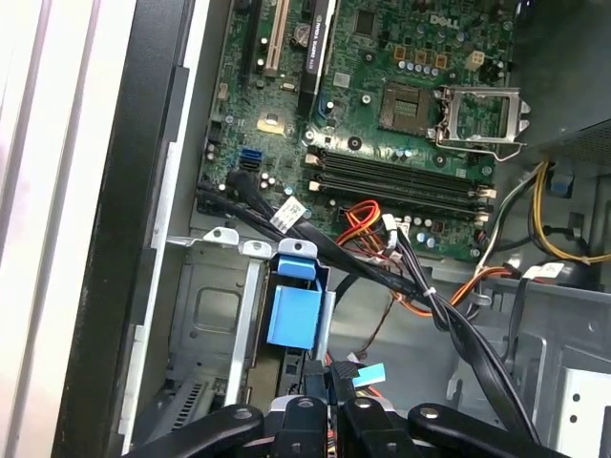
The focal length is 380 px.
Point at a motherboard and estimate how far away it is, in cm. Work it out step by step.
Position in the image: (329, 109)
Opposite edges: (216, 85), (504, 135)
Span in pixels = √((504 − 216)² + (135 − 85)²) = 292 px
True span ≈ 24.3 cm
Depth = focal length × true span / span in pixels = 380 × 24.3 / 292 = 31.6 cm
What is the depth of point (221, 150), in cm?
30.5
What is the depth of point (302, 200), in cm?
31.1
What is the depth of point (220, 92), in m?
0.304
